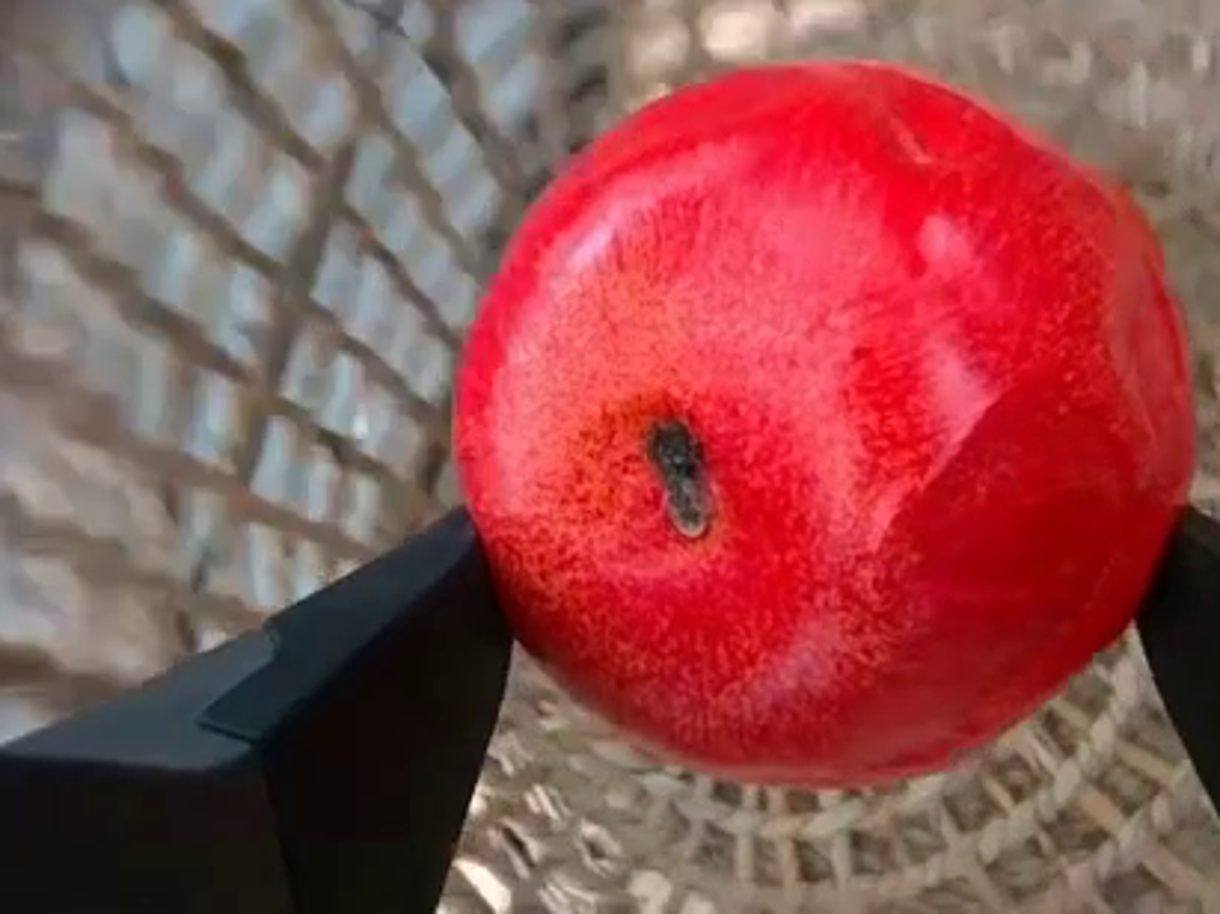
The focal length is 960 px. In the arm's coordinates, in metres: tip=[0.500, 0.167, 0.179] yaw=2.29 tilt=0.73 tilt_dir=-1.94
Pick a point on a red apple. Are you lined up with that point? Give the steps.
Red apple: at (823, 411)
Where the gripper would land if lowered straight down: (832, 556)
Offset right in the image ≈ 0.012 m
Offset up in the image ≈ 0.006 m
Image right, in the arm's axes = (cos(yaw), sin(yaw)) = (cos(2.29), sin(2.29)) = (-0.659, 0.752)
Image up, in the arm's axes = (-sin(yaw), cos(yaw)) = (-0.752, -0.659)
Move = offset right × image right + offset up × image up = 0.012 × (-0.659, 0.752) + 0.006 × (-0.752, -0.659) = (-0.012, 0.005) m
Goal = tip + move = (0.500, 0.167) + (-0.012, 0.005) = (0.488, 0.172) m
Length of the move = √((-0.012)² + 0.005²) = 0.013 m
Lined up (within 0.02 m)? 0.013 < 0.02, so yes
